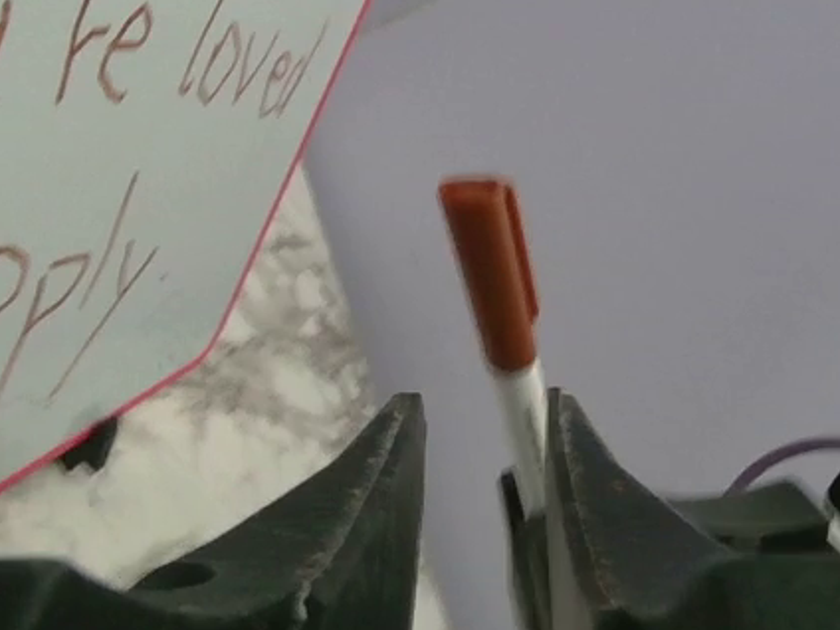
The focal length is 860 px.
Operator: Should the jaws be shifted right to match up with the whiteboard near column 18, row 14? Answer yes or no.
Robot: no
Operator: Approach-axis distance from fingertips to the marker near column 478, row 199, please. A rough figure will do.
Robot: 3 cm
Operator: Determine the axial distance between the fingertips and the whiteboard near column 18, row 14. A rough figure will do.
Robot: 13 cm
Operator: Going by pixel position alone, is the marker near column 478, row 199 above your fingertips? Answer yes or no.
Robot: yes
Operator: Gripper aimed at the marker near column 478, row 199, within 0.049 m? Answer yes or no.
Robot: yes
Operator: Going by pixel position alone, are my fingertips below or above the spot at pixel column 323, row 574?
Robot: above
